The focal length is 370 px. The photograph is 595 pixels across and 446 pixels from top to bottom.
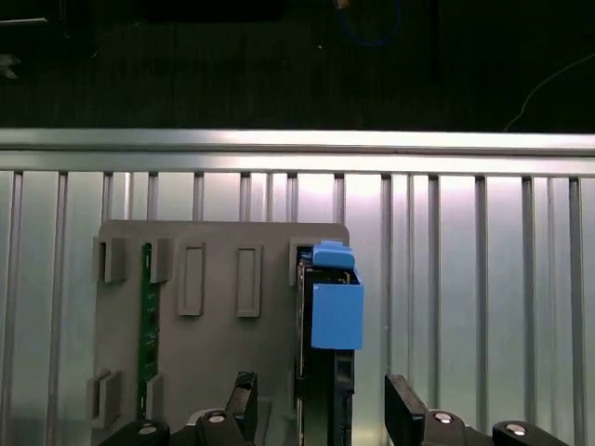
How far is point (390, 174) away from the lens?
312 mm

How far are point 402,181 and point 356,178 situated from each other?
0.039 meters

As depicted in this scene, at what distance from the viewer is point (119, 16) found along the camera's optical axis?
1154 mm

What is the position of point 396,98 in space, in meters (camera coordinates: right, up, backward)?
(0.307, 0.403, -1.140)

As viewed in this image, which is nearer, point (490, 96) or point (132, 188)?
point (132, 188)

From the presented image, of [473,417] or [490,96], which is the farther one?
[490,96]

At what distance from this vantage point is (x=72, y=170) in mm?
314

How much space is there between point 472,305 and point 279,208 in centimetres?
18.1

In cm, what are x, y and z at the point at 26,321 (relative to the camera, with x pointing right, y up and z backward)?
(-22.9, -7.9, -30.7)

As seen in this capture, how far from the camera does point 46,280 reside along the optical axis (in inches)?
12.16

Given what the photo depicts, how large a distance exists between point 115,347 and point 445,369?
0.896 feet

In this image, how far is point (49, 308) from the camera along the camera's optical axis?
30.8cm

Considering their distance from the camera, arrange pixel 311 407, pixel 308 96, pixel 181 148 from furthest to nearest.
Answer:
pixel 308 96 → pixel 181 148 → pixel 311 407

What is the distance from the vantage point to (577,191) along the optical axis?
0.311 meters

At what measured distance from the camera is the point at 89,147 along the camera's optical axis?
315 millimetres

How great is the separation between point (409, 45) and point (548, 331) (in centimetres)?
108.4

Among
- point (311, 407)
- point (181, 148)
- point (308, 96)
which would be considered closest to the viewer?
point (311, 407)

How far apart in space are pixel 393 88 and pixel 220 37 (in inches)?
22.30

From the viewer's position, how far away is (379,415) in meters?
0.302

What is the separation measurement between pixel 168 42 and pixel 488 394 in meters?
1.250

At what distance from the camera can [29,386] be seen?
1.000ft

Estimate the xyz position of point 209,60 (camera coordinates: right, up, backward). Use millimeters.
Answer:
(-277, 523, -1147)

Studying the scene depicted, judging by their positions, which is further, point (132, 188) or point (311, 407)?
point (132, 188)
